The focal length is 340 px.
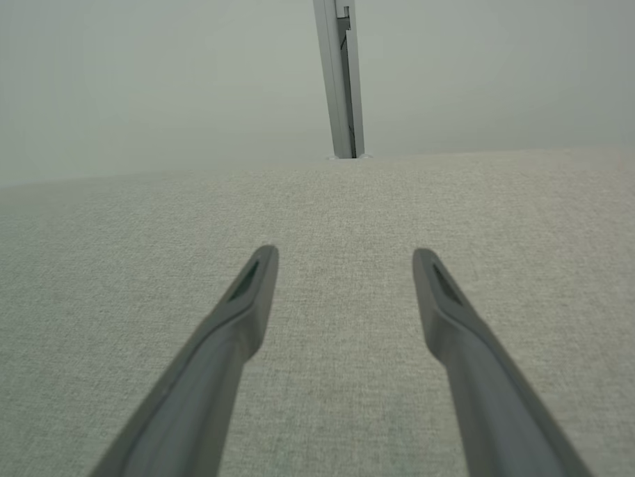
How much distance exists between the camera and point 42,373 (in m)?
0.203

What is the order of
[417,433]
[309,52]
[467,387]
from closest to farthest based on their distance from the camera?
1. [467,387]
2. [417,433]
3. [309,52]

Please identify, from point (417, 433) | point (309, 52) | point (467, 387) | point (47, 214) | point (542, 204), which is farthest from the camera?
point (309, 52)

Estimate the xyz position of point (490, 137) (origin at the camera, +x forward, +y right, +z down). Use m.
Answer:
(0.621, 0.331, -0.195)

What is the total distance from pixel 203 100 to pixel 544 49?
62.8 cm

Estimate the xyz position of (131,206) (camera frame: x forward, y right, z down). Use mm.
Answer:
(367, -192, -33)

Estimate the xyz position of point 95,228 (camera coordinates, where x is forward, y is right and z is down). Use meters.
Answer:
(0.337, -0.210, -0.009)

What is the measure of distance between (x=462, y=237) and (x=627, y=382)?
0.126 metres

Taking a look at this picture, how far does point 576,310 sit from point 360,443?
13.8 centimetres

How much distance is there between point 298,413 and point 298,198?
20.5 centimetres

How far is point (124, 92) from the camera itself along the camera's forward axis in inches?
28.29

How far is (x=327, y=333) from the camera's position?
0.191 m

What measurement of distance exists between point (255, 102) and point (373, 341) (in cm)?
61.1

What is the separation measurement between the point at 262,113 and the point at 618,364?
673 mm

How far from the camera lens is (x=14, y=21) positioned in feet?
2.217

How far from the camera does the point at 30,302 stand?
0.257 meters

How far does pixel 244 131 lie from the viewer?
717mm

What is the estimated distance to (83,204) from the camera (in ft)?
1.303

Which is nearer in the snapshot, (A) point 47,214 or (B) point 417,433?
(B) point 417,433

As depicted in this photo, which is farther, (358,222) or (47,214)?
(47,214)

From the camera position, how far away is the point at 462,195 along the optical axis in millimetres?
288

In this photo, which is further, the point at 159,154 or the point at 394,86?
the point at 159,154

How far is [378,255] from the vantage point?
0.236 meters
